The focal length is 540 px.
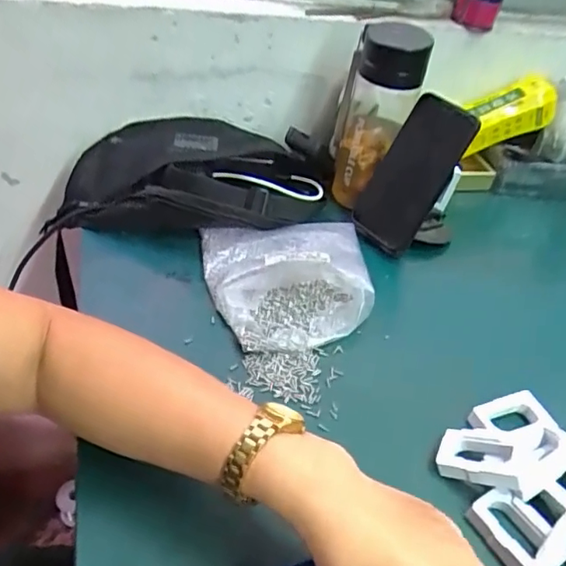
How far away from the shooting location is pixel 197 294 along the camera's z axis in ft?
1.767

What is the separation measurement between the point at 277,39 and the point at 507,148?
33.9 cm

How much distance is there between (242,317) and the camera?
490 mm

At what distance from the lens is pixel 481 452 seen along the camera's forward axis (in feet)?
1.349

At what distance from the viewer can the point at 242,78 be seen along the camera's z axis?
66.7 centimetres

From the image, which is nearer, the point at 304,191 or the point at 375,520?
the point at 375,520

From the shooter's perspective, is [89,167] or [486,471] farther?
[89,167]

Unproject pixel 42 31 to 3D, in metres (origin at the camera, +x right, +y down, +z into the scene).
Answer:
(-0.262, -0.274, 0.592)

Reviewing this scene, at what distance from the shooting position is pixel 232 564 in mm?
350

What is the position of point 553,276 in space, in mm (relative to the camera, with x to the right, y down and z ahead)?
(366, -9, 732)

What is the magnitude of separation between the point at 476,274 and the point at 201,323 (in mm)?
436

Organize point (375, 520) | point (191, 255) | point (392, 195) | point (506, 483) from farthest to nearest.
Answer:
point (392, 195) > point (191, 255) > point (506, 483) > point (375, 520)

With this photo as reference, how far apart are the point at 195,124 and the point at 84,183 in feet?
0.491

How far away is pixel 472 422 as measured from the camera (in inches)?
17.51

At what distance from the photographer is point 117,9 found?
585 millimetres

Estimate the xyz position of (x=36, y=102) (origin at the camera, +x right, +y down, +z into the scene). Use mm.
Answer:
(-289, -212, 638)

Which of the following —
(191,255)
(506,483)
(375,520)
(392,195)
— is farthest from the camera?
(392,195)

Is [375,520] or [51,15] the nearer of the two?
[375,520]

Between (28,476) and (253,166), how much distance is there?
91.0 cm

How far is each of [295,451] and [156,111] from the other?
0.480m

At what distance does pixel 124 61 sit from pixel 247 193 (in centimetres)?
21.1

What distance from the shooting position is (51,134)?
0.659m

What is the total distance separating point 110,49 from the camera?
0.605 meters
